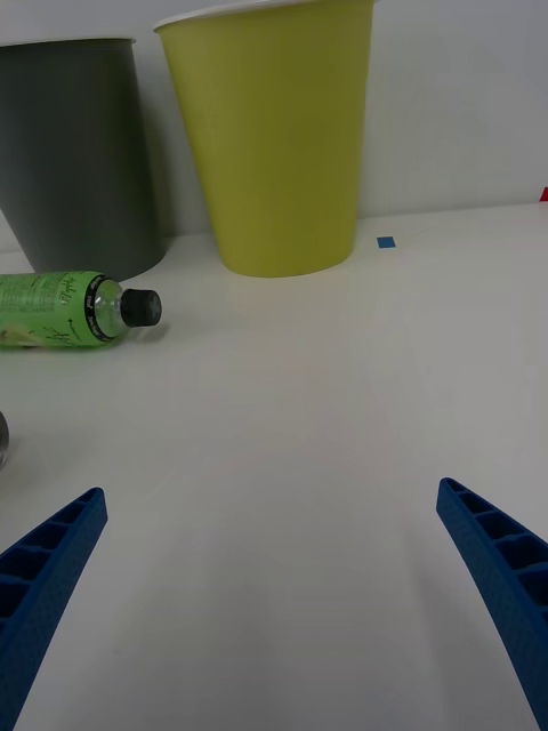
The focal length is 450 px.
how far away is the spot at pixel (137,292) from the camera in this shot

36.7 cm

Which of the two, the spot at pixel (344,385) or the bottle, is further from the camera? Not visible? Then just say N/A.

the bottle

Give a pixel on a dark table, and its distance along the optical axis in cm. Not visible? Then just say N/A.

N/A

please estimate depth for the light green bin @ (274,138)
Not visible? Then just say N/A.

39.0 cm

